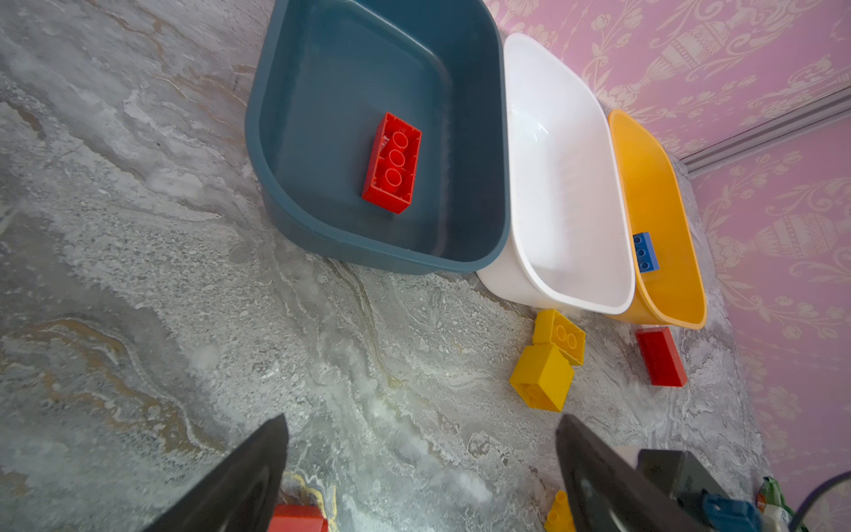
Which way the long red lego seen at (391,174) moves to reach the white tub seen at (563,263), left or right in the image: right.
In image terms, the vertical direction the white tub seen at (563,263) must move to reach the dark teal tub seen at (359,60) is up.
Horizontally in the image, the dark teal tub seen at (359,60) is, relative to the white tub seen at (563,263), to the left.
The dark teal tub seen at (359,60), compared to the yellow lego seen at (556,331), appears on the left side in the image.
